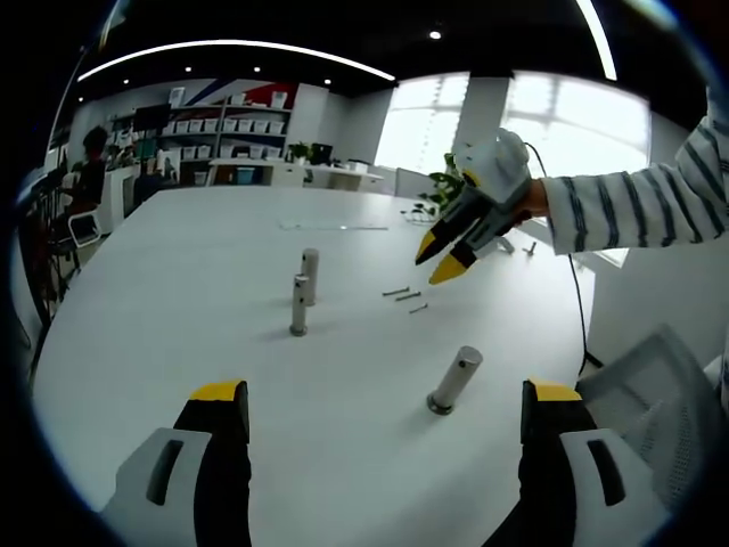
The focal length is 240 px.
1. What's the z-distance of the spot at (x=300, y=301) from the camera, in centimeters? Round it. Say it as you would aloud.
Twenty-one centimetres
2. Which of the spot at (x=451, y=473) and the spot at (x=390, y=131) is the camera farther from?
The spot at (x=390, y=131)
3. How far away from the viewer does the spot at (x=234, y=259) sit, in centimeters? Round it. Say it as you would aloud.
Thirty-two centimetres
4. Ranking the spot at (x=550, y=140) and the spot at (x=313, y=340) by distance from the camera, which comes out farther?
The spot at (x=550, y=140)
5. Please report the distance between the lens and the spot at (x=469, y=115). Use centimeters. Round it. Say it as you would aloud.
Two hundred forty-three centimetres
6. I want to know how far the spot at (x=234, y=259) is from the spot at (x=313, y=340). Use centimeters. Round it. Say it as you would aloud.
Twenty-one centimetres
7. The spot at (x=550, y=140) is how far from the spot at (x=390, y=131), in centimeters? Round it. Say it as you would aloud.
Two hundred ninety-three centimetres
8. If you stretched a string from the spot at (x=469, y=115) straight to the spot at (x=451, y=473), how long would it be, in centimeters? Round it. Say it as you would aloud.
Three hundred forty centimetres
